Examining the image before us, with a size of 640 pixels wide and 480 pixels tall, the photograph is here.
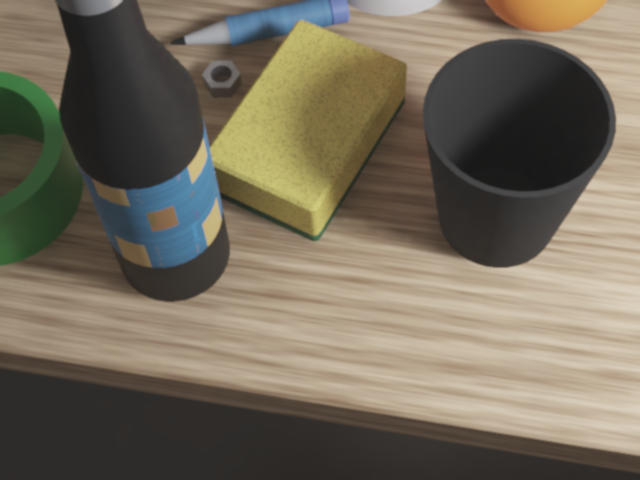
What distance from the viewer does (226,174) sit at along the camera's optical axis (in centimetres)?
58.9

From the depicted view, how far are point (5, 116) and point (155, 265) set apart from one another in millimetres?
146

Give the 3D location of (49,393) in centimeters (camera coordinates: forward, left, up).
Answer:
(154.3, 37.3, -21.2)

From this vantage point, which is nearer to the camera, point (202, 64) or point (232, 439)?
point (202, 64)

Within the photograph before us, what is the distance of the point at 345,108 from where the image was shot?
601mm

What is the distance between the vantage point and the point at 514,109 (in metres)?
0.58

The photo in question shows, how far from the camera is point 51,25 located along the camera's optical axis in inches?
26.80

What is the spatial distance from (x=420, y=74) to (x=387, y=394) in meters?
0.20

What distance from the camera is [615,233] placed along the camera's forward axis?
60.1cm

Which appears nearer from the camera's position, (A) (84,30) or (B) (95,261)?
(A) (84,30)

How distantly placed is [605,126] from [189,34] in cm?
25.9

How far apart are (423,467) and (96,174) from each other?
3.515ft

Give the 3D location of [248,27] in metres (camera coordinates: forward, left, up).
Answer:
(0.656, 0.042, 0.125)

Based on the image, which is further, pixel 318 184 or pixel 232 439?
pixel 232 439

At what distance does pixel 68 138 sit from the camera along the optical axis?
47.5 cm

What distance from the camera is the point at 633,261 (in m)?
0.59

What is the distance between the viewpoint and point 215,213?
0.55 meters

